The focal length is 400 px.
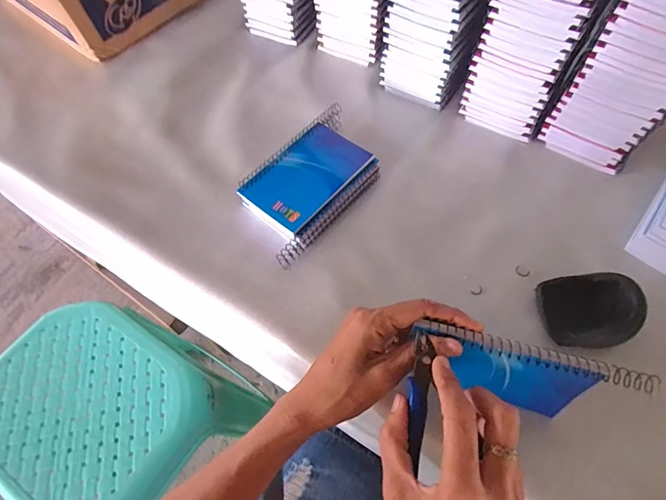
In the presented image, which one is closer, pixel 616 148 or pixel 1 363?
pixel 616 148

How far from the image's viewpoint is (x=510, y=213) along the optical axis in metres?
0.436

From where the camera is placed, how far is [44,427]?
1.833ft

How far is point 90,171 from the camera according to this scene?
1.522 feet

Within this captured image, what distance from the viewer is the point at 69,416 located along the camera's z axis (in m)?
0.566

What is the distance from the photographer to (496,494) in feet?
0.722

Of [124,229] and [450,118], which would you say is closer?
[124,229]

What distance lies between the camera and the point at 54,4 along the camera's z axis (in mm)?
481

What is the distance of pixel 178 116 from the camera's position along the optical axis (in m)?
0.514

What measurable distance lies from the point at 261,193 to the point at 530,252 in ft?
0.923

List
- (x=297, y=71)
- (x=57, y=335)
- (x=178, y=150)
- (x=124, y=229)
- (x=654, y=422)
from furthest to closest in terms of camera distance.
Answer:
(x=57, y=335), (x=297, y=71), (x=178, y=150), (x=124, y=229), (x=654, y=422)

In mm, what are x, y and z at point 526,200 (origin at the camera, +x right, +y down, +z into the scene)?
(213, -54, 445)

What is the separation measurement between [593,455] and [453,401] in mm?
169

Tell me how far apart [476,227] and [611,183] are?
168mm

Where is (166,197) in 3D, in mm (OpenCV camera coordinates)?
(-187, -58, 451)

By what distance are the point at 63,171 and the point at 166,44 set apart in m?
0.241

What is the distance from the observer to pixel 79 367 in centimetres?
59.8

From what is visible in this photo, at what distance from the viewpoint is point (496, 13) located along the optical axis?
406 mm

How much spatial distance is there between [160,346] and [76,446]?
162 mm

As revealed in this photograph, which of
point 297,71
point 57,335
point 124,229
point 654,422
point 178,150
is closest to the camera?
point 654,422

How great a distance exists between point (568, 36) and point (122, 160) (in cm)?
48.7

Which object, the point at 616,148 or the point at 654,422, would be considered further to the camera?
the point at 616,148

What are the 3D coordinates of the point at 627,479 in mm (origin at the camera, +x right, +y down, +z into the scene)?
(227, 176, 311)
